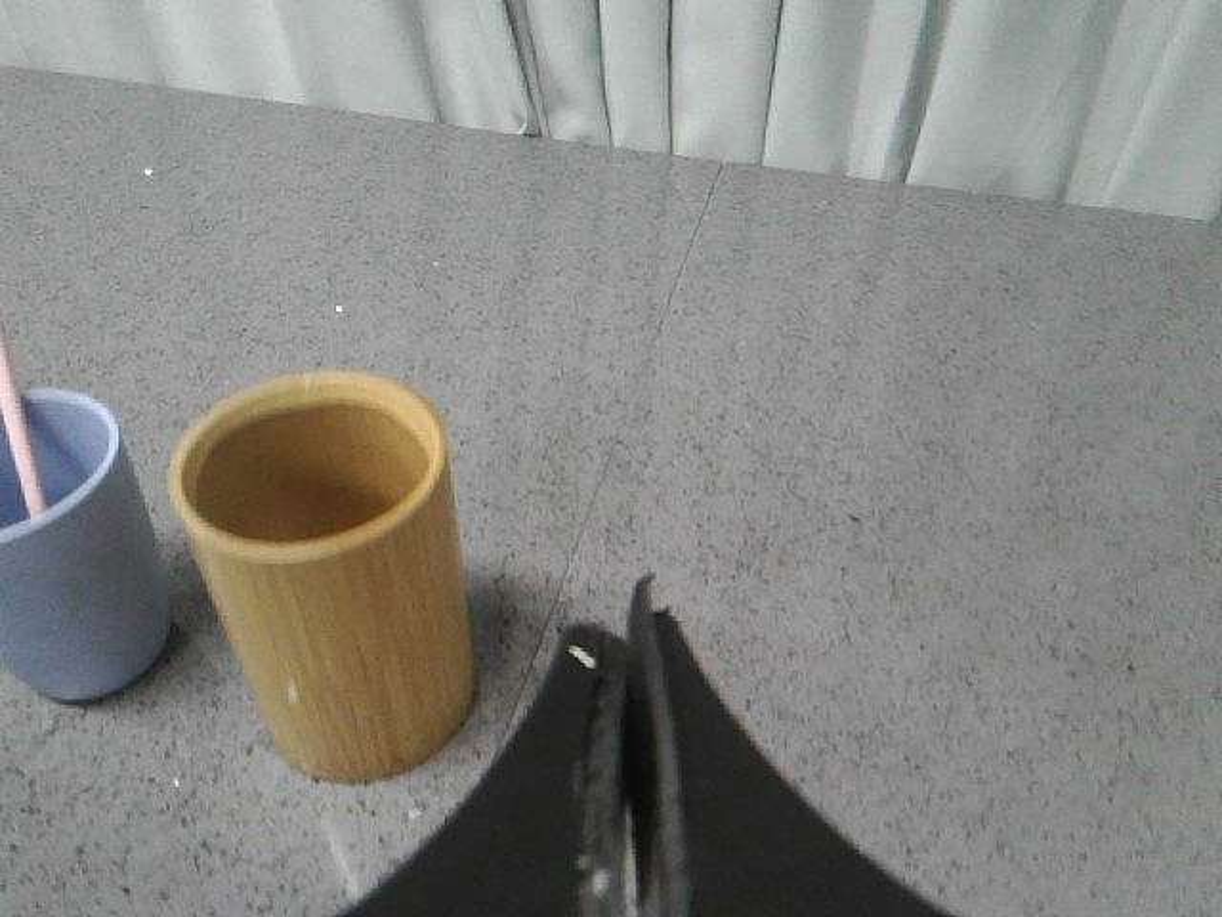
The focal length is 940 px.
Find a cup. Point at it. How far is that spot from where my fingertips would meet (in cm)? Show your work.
Where the fingertips would meet: pixel (628, 694), depth: about 11.7 cm
Cup: pixel (312, 488), depth: about 33.8 cm
Ahead = object depth - fingertip depth = 33.8 - 11.7 = 22.1 cm
Right of the fingertips: about -10.8 cm
Down from the fingertips: about -1.3 cm
Straight-line distance = sqrt(ahead^2 + right^2 + down^2) = sqrt(22.1^2 + (-10.8)^2 + (-1.3)^2) = 24.6 cm
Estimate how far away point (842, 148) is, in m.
0.710
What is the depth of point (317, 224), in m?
0.649
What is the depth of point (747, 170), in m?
0.721
